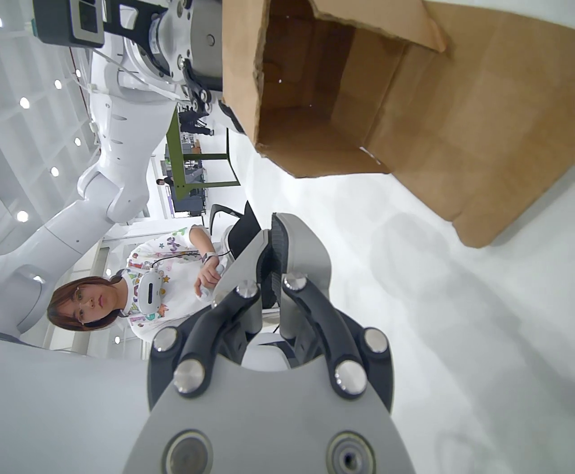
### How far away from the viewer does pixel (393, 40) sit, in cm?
11 cm

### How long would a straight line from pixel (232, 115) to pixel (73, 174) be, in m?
6.27 m

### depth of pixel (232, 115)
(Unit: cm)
17 cm

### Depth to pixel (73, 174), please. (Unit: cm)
432 cm

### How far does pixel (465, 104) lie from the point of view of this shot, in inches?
3 in

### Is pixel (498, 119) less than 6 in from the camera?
Yes

